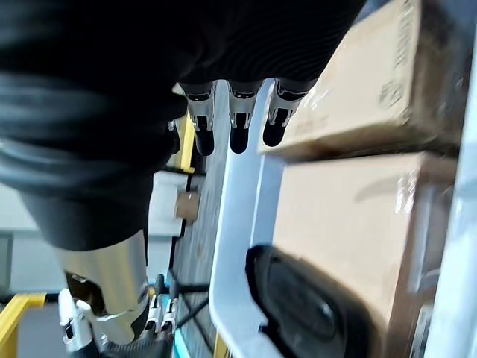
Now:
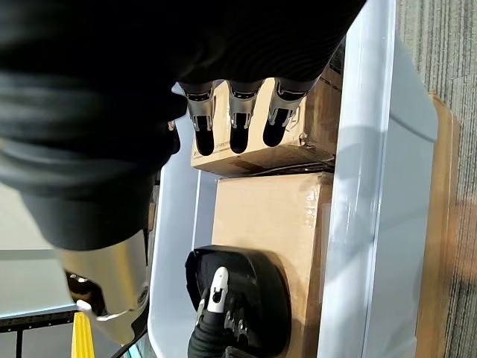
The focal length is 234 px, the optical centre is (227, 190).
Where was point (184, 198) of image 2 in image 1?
[246, 184]
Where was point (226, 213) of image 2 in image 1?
[293, 199]
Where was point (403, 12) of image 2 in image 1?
out of view
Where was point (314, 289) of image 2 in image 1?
[406, 278]
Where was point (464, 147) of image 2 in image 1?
out of view
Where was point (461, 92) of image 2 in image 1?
out of view
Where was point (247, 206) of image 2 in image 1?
[321, 191]
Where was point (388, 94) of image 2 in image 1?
out of view
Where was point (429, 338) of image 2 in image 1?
out of view
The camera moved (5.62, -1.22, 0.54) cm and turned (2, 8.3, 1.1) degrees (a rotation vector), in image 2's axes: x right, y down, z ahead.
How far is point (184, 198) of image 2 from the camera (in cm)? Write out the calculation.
Same point in image 1: (246, 184)
Lens distortion: small
Corrected for the turn = (246, 184) rotated by (-2, -8.3, -1.1) degrees = (212, 192)
Disparity in x = 212 - 184 = 28 px
Pixels from centre = 212 - 227 = -15 px
Depth = (focal length × move right - pixels from centre × move ahead) / disparity = (234 × 5.62 - (-15) × 0.54) / 28 = (1315.08 - (-8.1)) / 28 = 1323.18 / 28 = 47.3 cm
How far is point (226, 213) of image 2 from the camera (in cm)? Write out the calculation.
Same point in image 1: (293, 199)
Lens distortion: small
Corrected for the turn = (293, 199) rotated by (-2, -8.3, -1.1) degrees = (258, 206)
Disparity in x = 258 - 226 = 32 px
Pixels from centre = 258 - 227 = 31 px
Depth = (focal length × move right - pixels from centre × move ahead) / disparity = (234 × 5.62 - 31 × 0.54) / 32 = (1315.08 - 16.74) / 32 = 1298.34 / 32 = 40.6 cm
